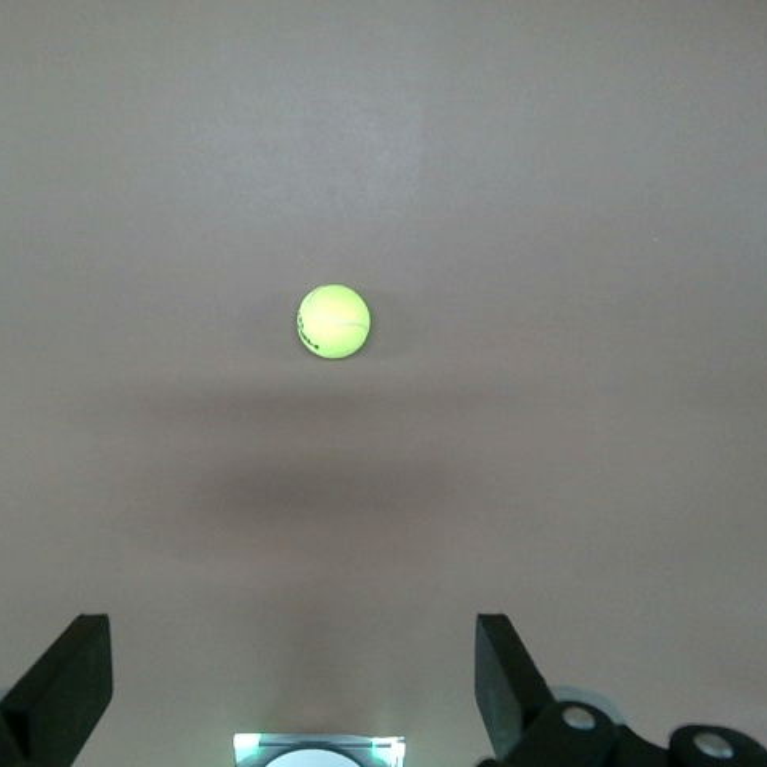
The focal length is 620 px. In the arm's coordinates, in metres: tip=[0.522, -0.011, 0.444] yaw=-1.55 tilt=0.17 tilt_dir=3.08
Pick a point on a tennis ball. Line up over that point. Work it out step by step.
Tennis ball: at (334, 320)
Where the gripper would land: (328, 346)
Error right in the picture ≈ 0.005 m
Error up in the picture ≈ 0.024 m
Picture right, in the arm's axes = (cos(yaw), sin(yaw)) = (cos(-1.55), sin(-1.55)) = (0.021, -1.000)
Picture up, in the arm's axes = (-sin(yaw), cos(yaw)) = (1.000, 0.021)
Move = error right × picture right + error up × picture up = 0.005 × (0.021, -1.000) + 0.024 × (1.000, 0.021) = (0.024, -0.004) m
New position = tip + move = (0.522, -0.011) + (0.024, -0.004) = (0.546, -0.015) m
Length of the move = √(0.024² + (-0.004)²) = 0.024 m
Lined up to begin with (within 0.02 m)? 0.024 ≥ 0.02, so no
